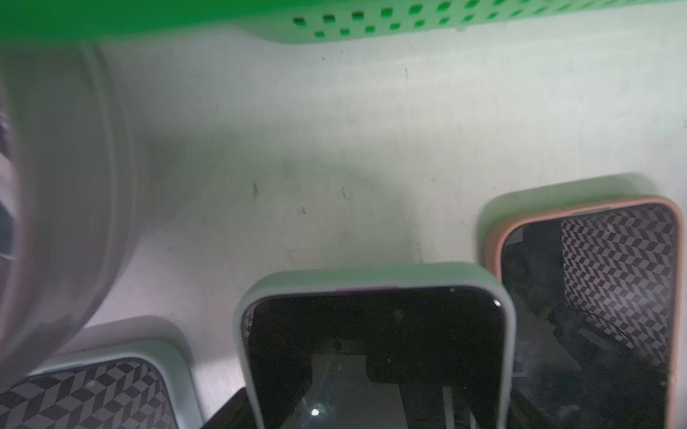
Q: What distance is the point at (365, 61) from the camera at?
A: roughly 4.1 inches
Q: Distance, the point at (237, 213) to the point at (603, 167)?
A: roughly 5.6 inches
Q: what is distance of the point at (603, 167) to the camera
A: roughly 4.4 inches
Q: What's the depth of the point at (296, 266) in this frame?
A: roughly 4.5 inches
Q: The point at (469, 160) from the point at (262, 90), distance?
A: roughly 3.2 inches
